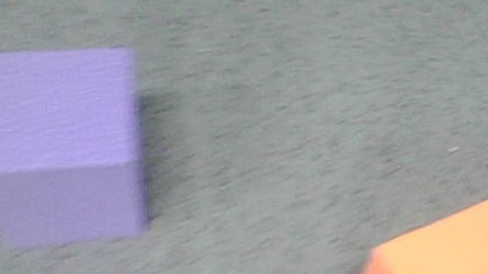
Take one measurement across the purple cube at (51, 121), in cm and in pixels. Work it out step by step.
Physical size ≈ 8.1 cm
Edges: (46, 52), (61, 243)
Apparent size = √((61 - 46)² + (243 - 52)²) = 192 px
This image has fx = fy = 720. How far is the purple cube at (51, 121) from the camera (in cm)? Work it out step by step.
Distance from the camera = focal length × physical size / apparent size = 720 × 8.1 / 192 = 30.4 cm
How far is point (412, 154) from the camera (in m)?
0.368
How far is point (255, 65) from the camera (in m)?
0.385
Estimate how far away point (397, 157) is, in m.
0.367
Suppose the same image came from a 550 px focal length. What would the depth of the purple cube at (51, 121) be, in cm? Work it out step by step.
Distance from the camera = focal length × physical size / apparent size = 550 × 8.1 / 192 = 23.2 cm
